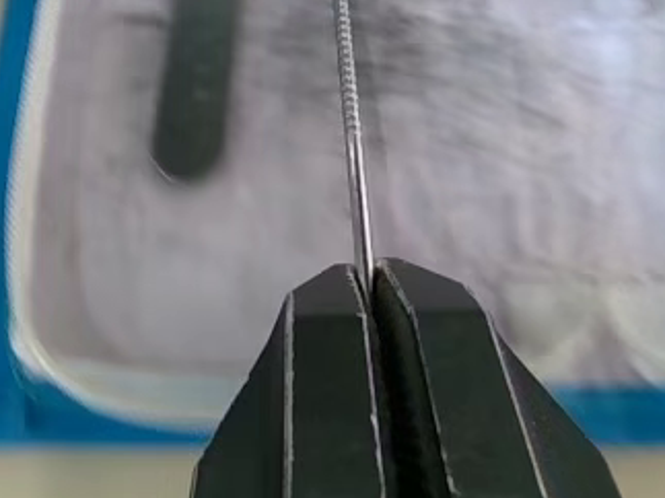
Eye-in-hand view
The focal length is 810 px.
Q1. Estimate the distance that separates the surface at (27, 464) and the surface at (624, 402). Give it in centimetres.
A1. I'd say 8.2 centimetres.

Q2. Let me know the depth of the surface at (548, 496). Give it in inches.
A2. 2.4 inches or so.

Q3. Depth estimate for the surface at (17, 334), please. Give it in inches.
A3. Looks like 4.1 inches.

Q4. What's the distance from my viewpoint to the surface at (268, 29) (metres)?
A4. Somewhere near 0.125 metres.

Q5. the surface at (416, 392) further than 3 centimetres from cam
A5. Yes.

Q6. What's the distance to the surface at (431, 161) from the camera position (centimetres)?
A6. Somewhere near 12.2 centimetres.

